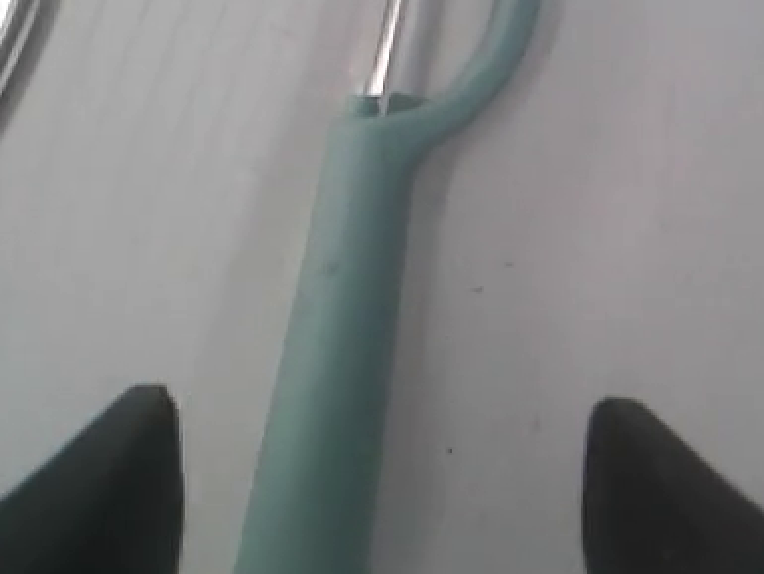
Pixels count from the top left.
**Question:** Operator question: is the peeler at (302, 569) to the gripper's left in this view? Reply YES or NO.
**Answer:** YES.

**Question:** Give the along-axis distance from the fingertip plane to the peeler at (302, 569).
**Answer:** Around 3.7 cm.

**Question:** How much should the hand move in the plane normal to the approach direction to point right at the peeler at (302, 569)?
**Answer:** Left 1.6 cm, down 4.5 cm.

